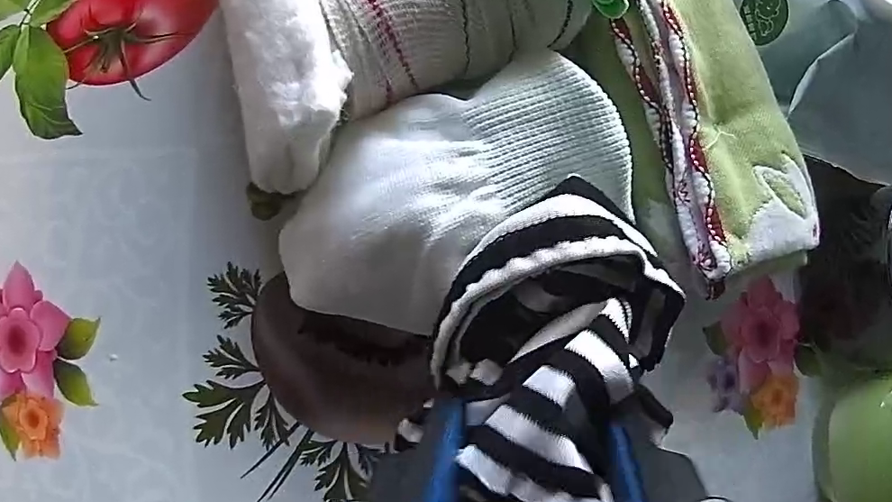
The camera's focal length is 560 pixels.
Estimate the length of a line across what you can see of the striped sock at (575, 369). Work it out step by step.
Actual size ~ 5.0 cm
Edges: (438, 317), (655, 400)
Size in pixels = sqrt((655 - 438)**2 + (400 - 317)**2) = 232 px
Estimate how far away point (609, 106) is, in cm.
13.0
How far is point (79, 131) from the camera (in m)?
0.124
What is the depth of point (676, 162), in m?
0.143
